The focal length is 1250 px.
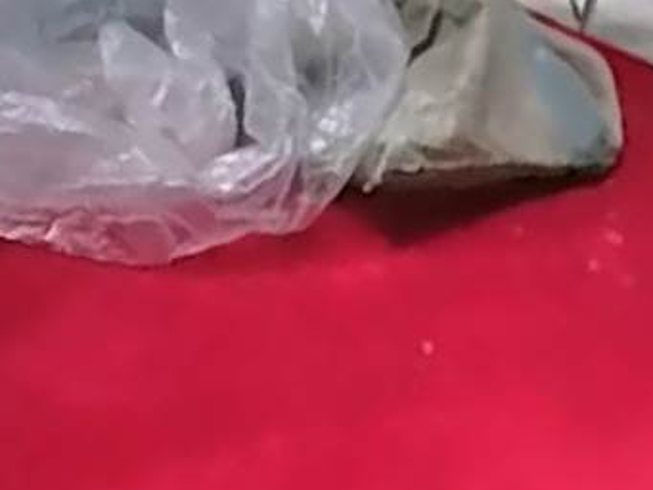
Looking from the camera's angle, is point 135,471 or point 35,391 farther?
point 35,391

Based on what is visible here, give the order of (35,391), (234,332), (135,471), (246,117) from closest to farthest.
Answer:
(135,471) → (35,391) → (234,332) → (246,117)

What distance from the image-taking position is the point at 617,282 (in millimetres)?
1046

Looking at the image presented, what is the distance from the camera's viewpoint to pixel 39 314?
0.92m

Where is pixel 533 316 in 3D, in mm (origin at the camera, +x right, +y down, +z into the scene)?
(153, 53, 976)

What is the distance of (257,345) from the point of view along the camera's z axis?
887 millimetres

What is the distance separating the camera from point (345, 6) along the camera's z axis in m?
1.06

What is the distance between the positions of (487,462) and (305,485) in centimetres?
12.2

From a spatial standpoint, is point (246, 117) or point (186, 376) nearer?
point (186, 376)

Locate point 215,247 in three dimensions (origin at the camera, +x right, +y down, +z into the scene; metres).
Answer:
(-0.090, 0.002, 1.019)

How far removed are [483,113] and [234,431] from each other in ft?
1.59

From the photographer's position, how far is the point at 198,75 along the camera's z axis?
1.11 metres

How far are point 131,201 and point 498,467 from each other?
1.158 feet

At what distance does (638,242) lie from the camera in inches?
43.98

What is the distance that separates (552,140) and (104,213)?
45.4cm

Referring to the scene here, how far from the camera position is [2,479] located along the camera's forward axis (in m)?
0.73

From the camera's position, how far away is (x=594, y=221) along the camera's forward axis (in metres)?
1.14

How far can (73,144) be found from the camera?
954mm

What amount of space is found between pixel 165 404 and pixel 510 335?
27.4cm

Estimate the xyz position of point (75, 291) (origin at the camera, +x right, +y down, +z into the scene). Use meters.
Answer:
(-0.192, 0.036, 0.947)

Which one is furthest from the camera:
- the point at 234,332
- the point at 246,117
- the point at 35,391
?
the point at 246,117

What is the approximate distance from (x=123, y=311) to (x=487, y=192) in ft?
1.21

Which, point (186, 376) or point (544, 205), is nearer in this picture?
point (186, 376)
